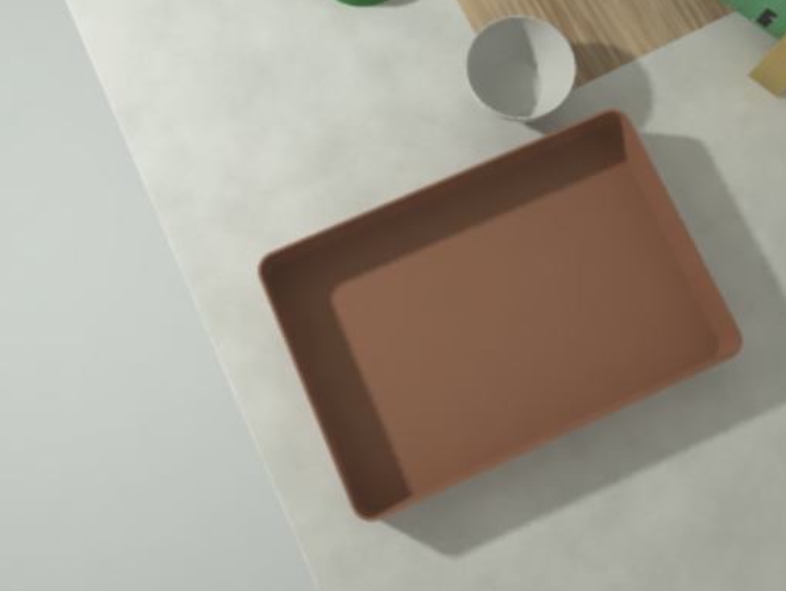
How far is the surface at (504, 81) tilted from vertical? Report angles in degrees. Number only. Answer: 90
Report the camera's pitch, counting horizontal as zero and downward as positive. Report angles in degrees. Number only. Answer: 82
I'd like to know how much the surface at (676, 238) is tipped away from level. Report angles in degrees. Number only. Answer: 89
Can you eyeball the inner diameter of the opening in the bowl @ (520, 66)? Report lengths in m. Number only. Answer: 0.099
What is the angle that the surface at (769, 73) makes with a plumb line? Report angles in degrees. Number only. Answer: 0
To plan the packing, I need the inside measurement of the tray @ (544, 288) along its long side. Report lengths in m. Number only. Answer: 0.357
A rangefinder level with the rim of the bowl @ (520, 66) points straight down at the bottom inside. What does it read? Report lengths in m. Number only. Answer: 0.048
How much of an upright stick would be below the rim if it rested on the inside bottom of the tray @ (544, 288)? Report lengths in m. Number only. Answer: 0.049
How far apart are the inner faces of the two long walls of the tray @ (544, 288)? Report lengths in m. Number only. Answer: 0.238
